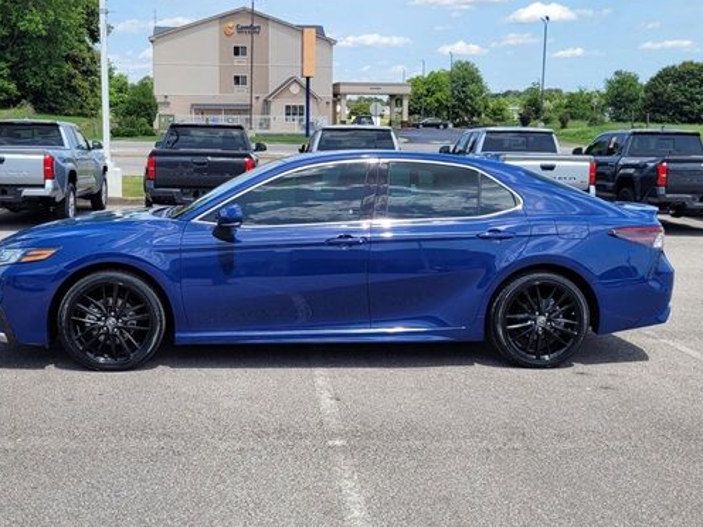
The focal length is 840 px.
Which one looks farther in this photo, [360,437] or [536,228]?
[536,228]

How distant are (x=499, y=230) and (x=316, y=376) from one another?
168cm

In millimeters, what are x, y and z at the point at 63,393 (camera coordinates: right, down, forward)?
(-1883, 847, 5409)

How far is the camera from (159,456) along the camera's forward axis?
4413mm

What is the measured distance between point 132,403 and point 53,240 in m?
1.39

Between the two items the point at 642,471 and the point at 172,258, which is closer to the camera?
the point at 642,471

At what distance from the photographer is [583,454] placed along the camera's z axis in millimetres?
4638

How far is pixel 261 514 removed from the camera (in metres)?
3.80

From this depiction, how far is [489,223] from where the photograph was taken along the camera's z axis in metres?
6.16

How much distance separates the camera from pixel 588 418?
17.2 ft

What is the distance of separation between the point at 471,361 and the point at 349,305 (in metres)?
1.10

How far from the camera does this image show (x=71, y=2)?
61.9 metres

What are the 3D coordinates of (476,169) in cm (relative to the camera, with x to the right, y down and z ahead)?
(94, -71, 636)

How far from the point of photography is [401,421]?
506cm

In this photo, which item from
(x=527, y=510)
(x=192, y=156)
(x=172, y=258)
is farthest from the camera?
(x=192, y=156)

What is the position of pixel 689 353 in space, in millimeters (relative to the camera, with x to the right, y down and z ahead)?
(2722, 726, 6910)

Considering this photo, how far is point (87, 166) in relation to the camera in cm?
1534

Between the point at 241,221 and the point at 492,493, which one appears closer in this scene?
the point at 492,493

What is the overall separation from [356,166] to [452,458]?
2464 millimetres

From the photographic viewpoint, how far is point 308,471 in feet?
14.1

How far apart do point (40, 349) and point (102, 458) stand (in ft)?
7.58

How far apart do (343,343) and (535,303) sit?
1.43m

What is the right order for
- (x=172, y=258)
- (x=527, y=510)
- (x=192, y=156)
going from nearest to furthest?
1. (x=527, y=510)
2. (x=172, y=258)
3. (x=192, y=156)
